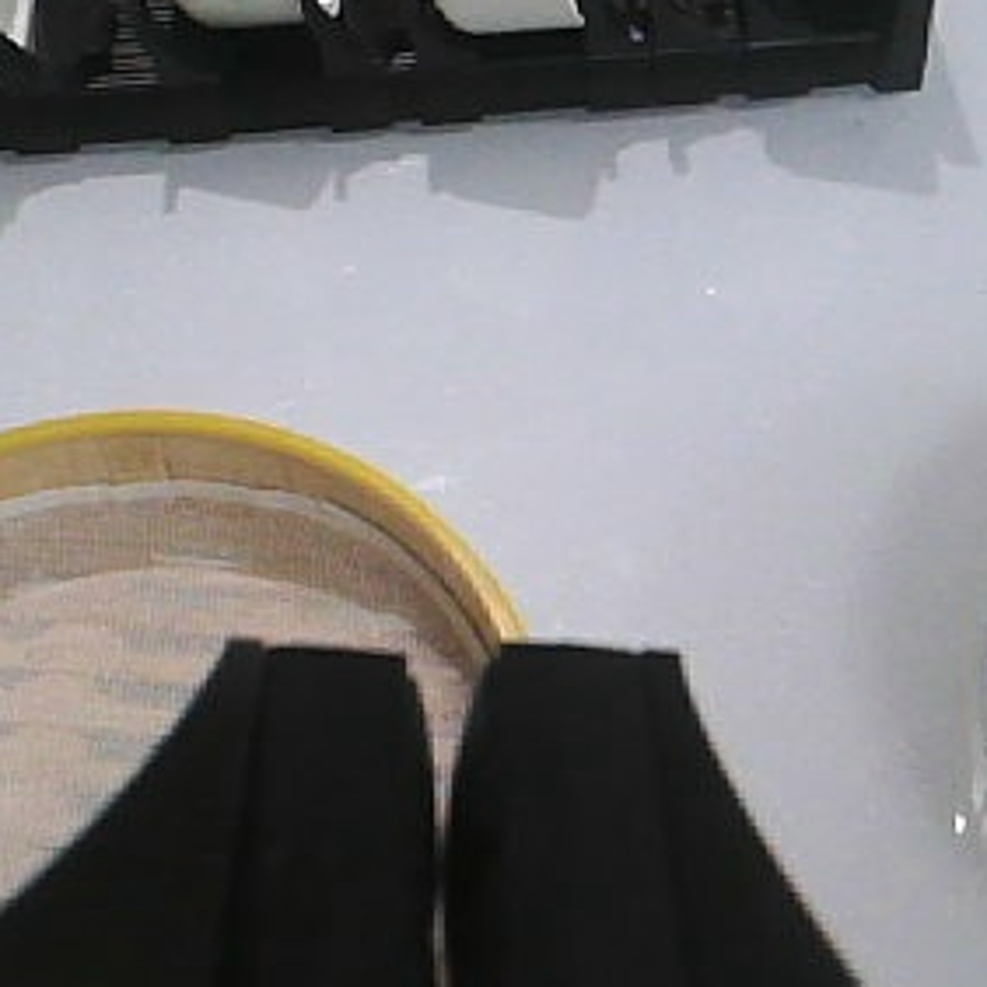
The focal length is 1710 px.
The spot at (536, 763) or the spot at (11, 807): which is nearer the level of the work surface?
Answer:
spot at (11, 807)
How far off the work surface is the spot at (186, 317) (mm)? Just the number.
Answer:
0
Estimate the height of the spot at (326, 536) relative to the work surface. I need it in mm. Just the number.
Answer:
37
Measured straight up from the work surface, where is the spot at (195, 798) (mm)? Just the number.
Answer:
324
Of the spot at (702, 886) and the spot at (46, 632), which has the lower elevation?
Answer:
spot at (46, 632)
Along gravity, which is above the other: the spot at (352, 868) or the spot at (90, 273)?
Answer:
spot at (352, 868)
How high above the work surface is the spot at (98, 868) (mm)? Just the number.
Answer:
329
